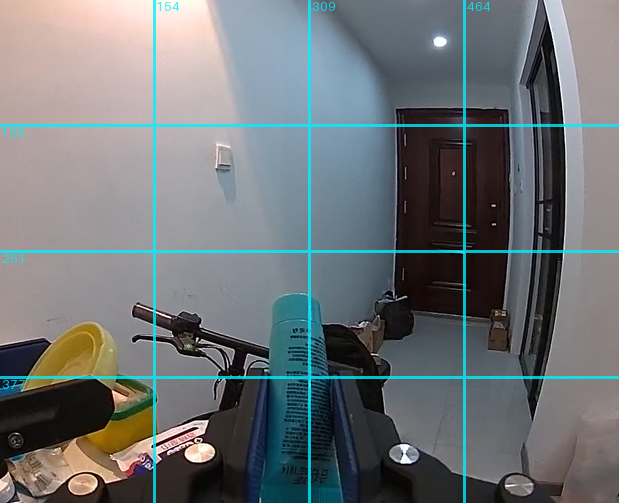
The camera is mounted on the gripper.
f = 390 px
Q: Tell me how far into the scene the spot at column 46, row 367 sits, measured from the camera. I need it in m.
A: 0.14 metres
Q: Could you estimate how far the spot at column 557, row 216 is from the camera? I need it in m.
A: 1.94 metres
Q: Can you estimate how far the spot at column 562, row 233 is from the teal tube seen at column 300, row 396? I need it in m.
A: 2.27 metres
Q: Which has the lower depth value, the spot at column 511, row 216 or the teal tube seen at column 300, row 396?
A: The teal tube seen at column 300, row 396
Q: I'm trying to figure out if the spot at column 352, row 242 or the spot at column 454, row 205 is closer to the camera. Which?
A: The spot at column 352, row 242
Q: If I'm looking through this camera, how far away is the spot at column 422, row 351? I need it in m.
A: 2.92 metres
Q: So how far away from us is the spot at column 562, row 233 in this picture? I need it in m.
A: 1.85 metres
